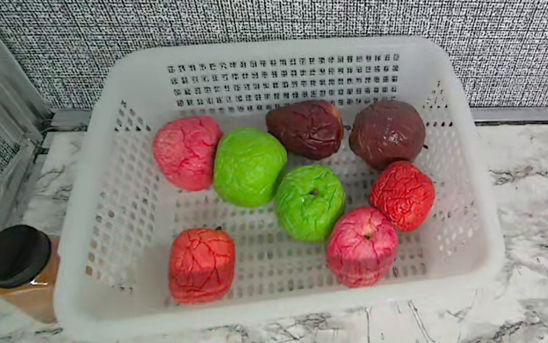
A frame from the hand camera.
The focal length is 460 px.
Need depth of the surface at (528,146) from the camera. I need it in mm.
517

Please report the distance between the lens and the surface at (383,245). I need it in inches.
16.1

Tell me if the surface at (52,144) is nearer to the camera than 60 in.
Yes.

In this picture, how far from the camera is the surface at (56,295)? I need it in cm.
38.6

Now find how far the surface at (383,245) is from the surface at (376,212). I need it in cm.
2.9

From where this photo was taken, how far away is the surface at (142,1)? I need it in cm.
49.7

